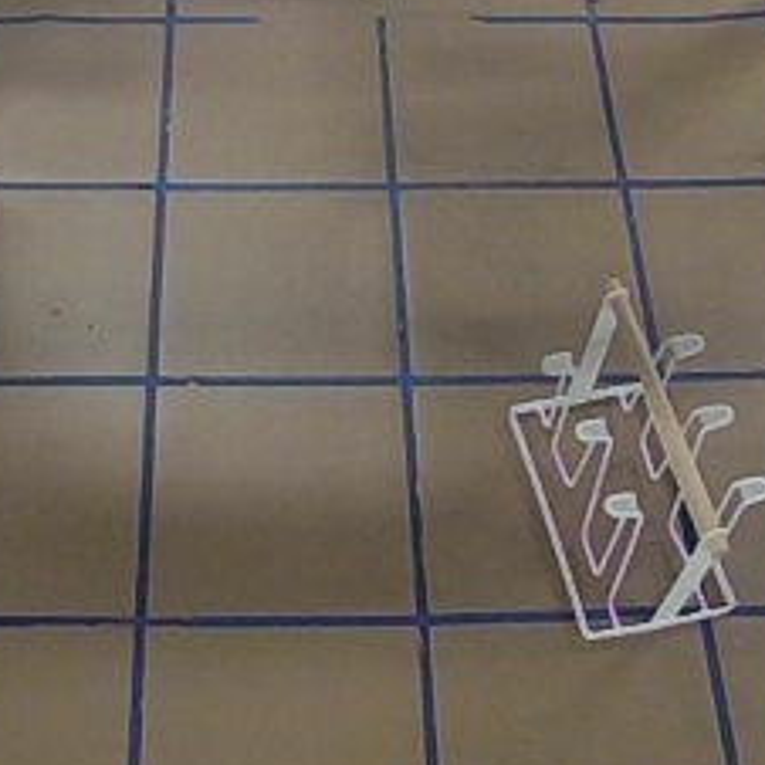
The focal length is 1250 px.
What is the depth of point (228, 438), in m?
1.153
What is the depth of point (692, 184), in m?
1.296
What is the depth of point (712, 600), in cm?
105.8
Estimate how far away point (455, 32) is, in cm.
140.6
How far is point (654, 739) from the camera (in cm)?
100.9
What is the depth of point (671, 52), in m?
1.393
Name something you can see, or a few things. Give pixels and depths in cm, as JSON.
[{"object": "white wire cup rack", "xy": [614, 455], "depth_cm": 114.0}]
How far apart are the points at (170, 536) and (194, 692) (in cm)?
14.3
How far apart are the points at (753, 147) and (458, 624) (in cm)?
63.6
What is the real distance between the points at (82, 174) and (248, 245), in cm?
19.8
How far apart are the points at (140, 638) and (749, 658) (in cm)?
50.9
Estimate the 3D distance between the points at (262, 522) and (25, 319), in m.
0.320
